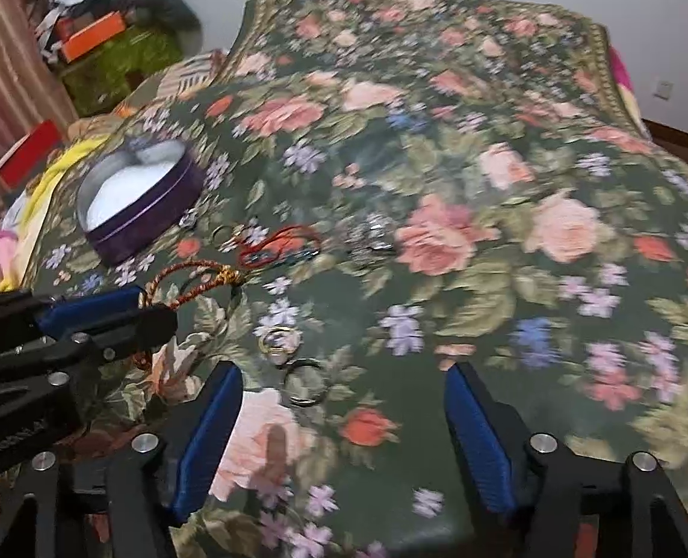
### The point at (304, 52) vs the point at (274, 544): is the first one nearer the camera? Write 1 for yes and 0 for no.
0

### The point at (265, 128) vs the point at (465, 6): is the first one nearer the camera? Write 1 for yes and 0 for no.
1

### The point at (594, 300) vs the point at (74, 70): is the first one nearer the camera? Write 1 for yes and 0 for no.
1

